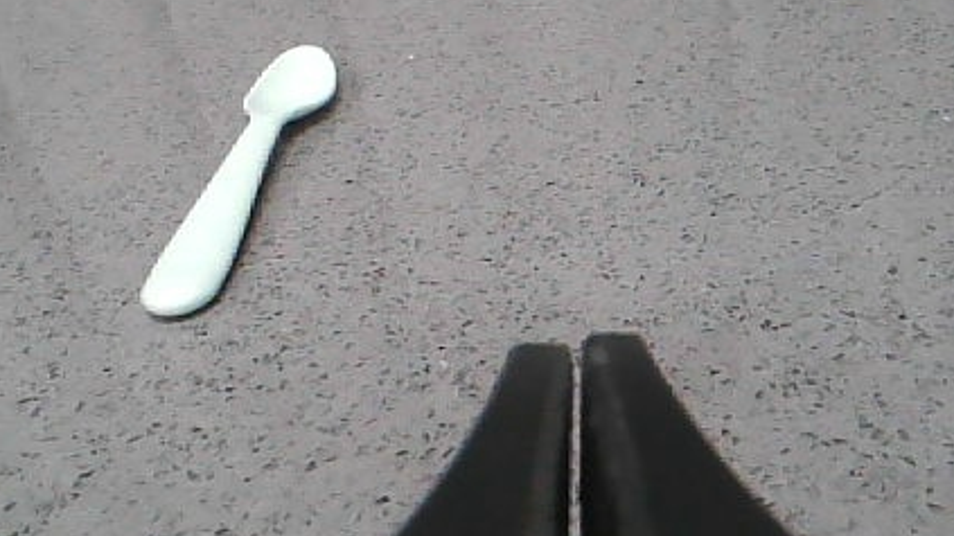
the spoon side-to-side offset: Left: 0.095 m.
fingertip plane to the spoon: 0.294 m.
